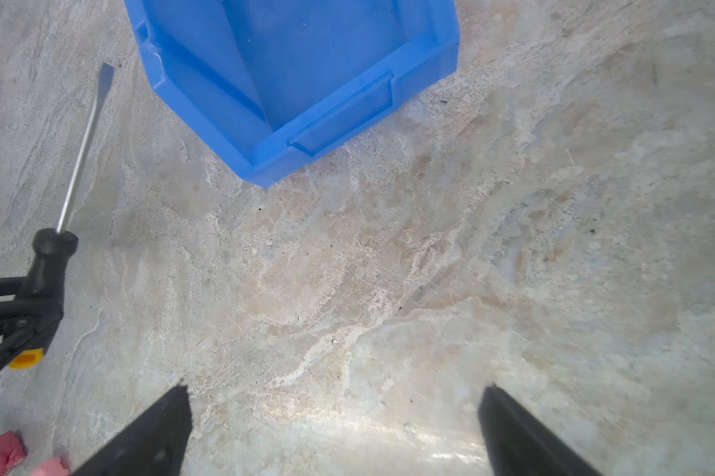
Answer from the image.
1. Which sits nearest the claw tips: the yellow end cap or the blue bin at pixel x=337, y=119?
Should be the blue bin.
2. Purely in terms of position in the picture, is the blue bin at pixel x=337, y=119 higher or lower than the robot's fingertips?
In the picture, the blue bin at pixel x=337, y=119 appears higher than the robot's fingertips.
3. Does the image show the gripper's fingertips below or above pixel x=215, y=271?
The gripper's fingertips appear below pixel x=215, y=271 in the image.
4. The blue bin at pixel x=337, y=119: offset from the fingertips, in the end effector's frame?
It's 0.2 inches left, 2.5 inches up and 5.3 inches forward.
